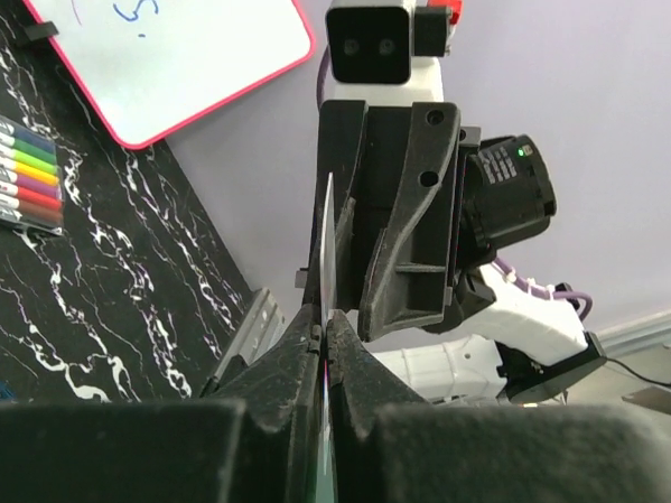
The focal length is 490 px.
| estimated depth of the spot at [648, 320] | 0.77 m. |
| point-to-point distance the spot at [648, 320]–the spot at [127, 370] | 0.76 m. |
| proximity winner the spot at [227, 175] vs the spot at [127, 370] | The spot at [127, 370]. |
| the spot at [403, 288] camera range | 0.21 m. |
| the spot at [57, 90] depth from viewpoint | 0.52 m. |
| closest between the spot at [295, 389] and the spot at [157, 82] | The spot at [295, 389]. |
